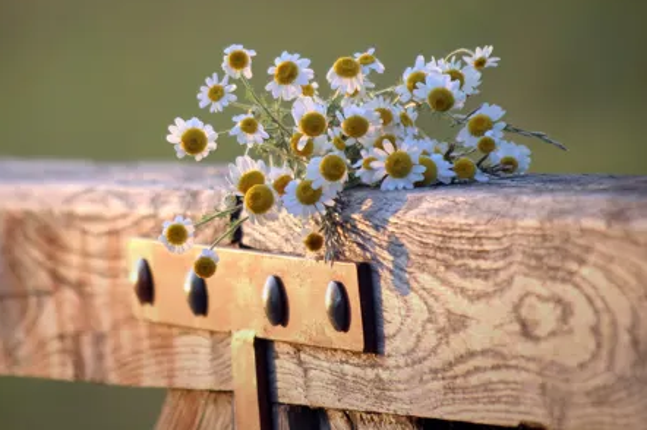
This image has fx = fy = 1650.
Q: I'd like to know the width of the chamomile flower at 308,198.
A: 20 millimetres
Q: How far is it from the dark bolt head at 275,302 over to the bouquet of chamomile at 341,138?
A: 72 millimetres
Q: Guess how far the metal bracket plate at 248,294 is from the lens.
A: 684 millimetres
